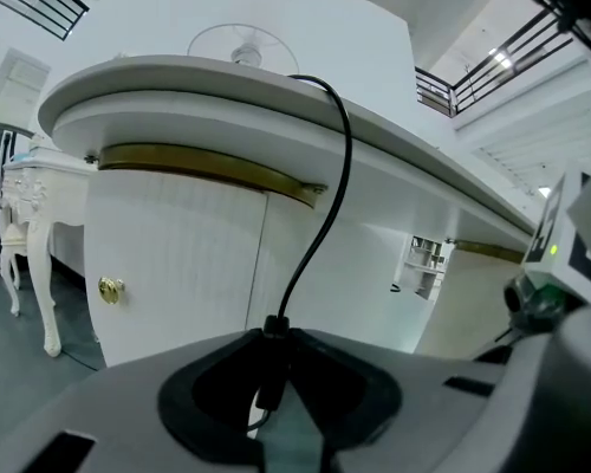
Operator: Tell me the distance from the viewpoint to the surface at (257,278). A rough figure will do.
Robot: About 19cm.
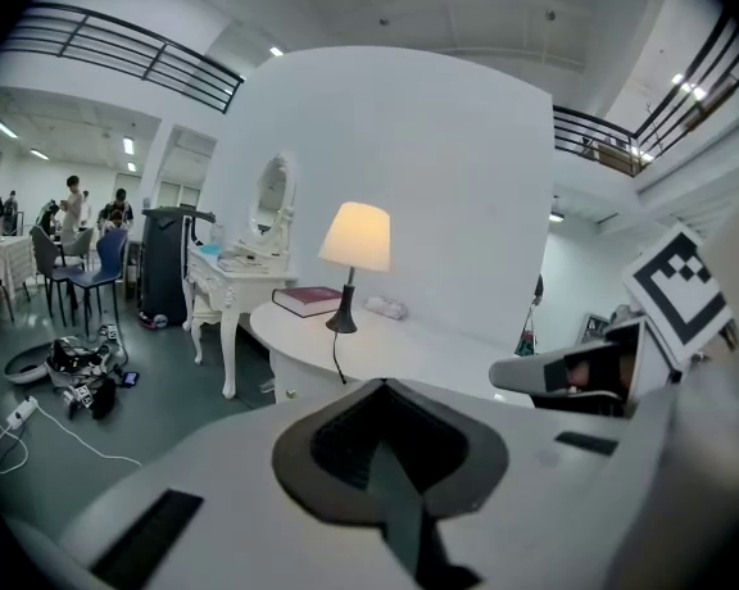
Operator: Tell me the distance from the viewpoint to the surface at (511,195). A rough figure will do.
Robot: About 64cm.
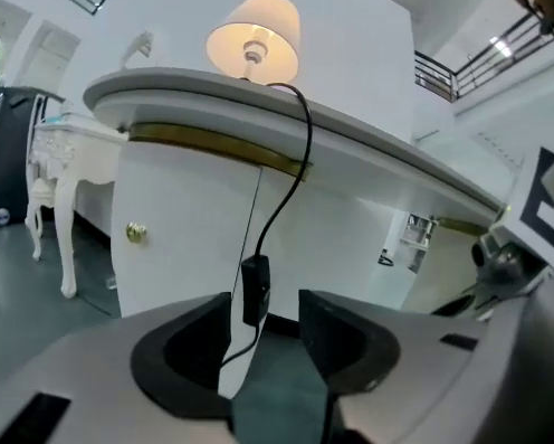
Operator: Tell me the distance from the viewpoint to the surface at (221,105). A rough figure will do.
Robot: About 12cm.
